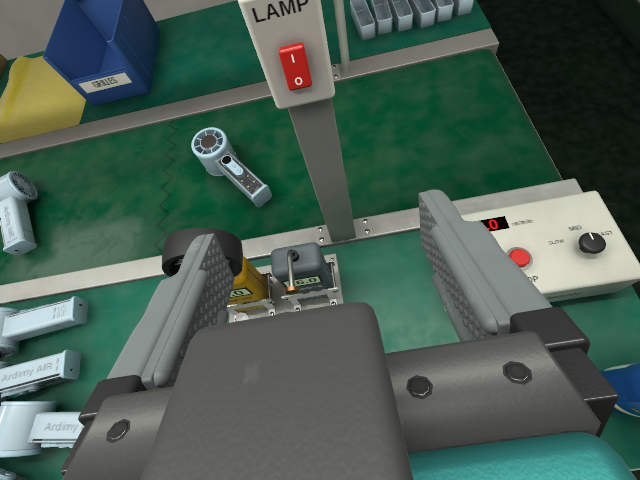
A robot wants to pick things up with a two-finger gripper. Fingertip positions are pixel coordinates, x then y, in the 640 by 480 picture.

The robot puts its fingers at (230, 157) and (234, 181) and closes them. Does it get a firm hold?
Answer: No

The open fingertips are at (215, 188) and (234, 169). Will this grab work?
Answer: No

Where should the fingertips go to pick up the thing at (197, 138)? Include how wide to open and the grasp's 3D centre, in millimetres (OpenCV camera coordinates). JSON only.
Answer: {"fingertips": [[221, 179], [243, 158]], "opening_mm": 54, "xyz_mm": [-149, -122, 588]}

